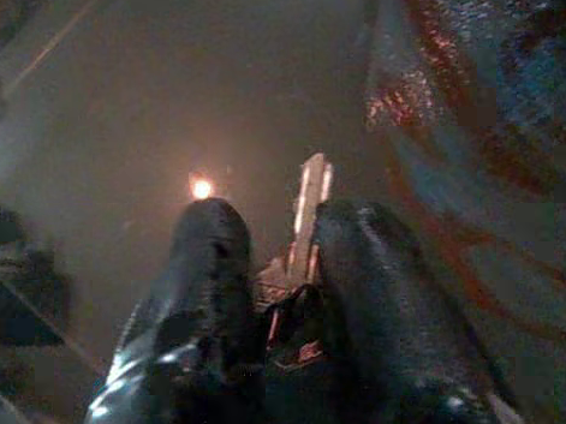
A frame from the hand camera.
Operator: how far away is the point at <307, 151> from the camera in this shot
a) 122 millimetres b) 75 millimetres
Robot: a
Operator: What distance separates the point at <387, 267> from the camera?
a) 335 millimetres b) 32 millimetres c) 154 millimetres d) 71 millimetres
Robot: d
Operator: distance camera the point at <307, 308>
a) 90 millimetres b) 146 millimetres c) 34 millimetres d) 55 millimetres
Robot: a
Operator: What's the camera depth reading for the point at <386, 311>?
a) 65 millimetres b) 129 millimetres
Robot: a
